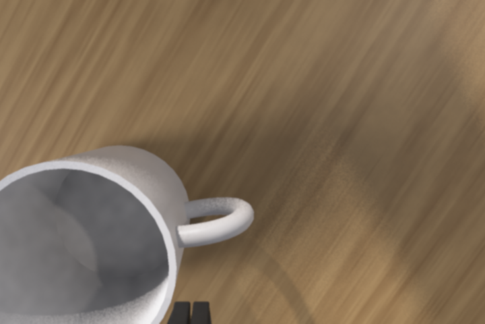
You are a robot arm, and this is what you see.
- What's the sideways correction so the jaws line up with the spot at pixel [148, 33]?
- 32 millimetres to the left or so.
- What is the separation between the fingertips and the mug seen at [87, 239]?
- Distance is 113 millimetres.
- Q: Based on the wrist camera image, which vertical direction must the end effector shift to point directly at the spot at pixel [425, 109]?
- Up, as the camera sees it.
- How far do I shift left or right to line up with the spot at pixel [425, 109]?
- Looks like 139 millimetres to the right.
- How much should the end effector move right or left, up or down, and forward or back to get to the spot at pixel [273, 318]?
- 47 millimetres to the right, 61 millimetres down and 89 millimetres forward, relative to the hand.
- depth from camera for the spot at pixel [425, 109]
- Approximately 208 millimetres.
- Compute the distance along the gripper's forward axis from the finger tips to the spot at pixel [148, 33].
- 92 millimetres more.
